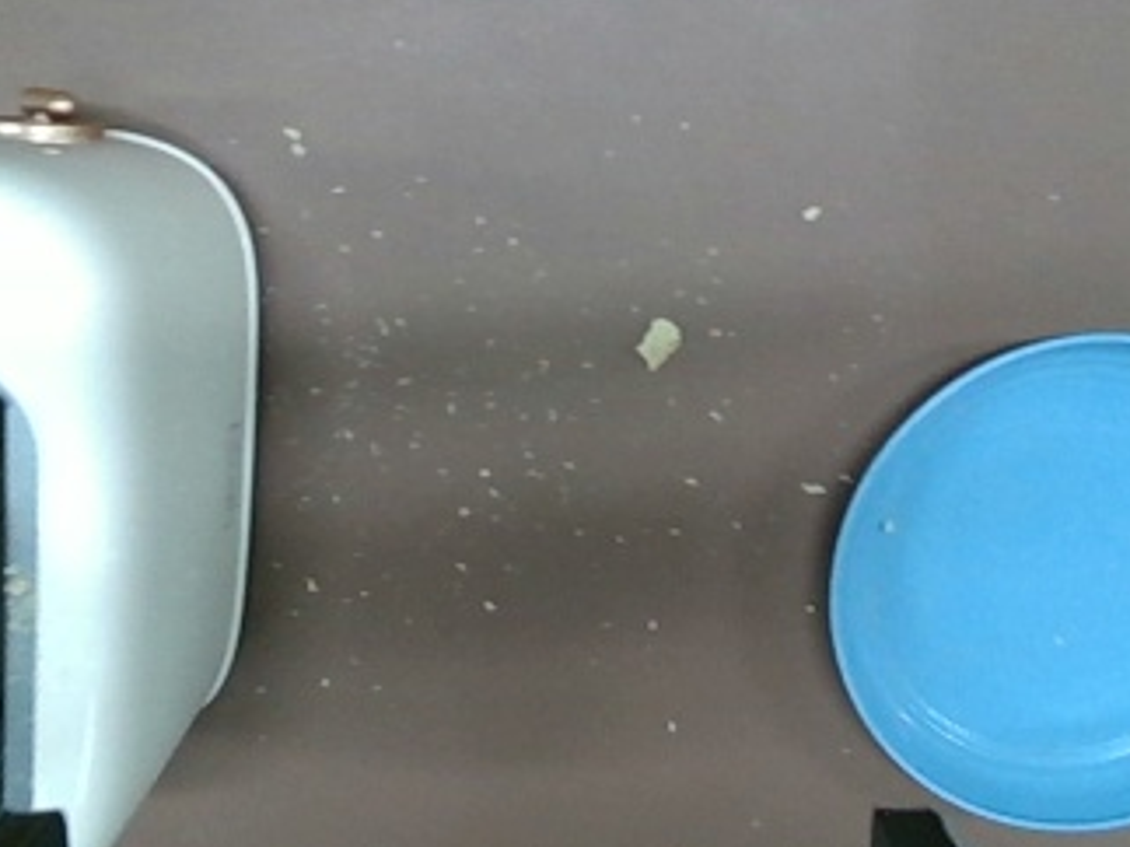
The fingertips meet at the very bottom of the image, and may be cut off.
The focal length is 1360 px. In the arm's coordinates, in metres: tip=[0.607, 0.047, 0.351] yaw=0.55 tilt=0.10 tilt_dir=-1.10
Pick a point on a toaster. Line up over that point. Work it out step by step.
Toaster: at (26, 292)
Going straight down, the gripper lands at: (541, 310)
Gap right in the image ≈ -0.130 m
Gap up in the image ≈ 0.037 m
Image right, in the arm's axes = (cos(yaw), sin(yaw)) = (cos(0.55), sin(0.55)) = (0.853, 0.523)
Image up, in the arm's axes = (-sin(yaw), cos(yaw)) = (-0.523, 0.853)
Move = gap right × image right + gap up × image up = -0.130 × (0.853, 0.523) + 0.037 × (-0.523, 0.853) = (-0.130, -0.036) m
New position = tip + move = (0.607, 0.047) + (-0.130, -0.036) = (0.477, 0.011) m
Length of the move = √((-0.130)² + (-0.036)²) = 0.135 m
Lined up to begin with (within 0.02 m)? 0.135 ≥ 0.02, so no
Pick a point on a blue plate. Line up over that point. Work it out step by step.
Blue plate: at (1089, 582)
Going straight down, the gripper lands at: (541, 310)
Gap right in the image ≈ 0.212 m
Gap up in the image ≈ -0.113 m
Image right, in the arm's axes = (cos(yaw), sin(yaw)) = (cos(0.55), sin(0.55)) = (0.853, 0.523)
Image up, in the arm's axes = (-sin(yaw), cos(yaw)) = (-0.523, 0.853)
Move = gap right × image right + gap up × image up = 0.212 × (0.853, 0.523) + (-0.113) × (-0.523, 0.853) = (0.240, 0.014) m
New position = tip + move = (0.607, 0.047) + (0.240, 0.014) = (0.847, 0.061) m
Length of the move = √(0.240² + 0.014²) = 0.240 m
Lined up to begin with (within 0.02 m)? 0.240 ≥ 0.02, so no
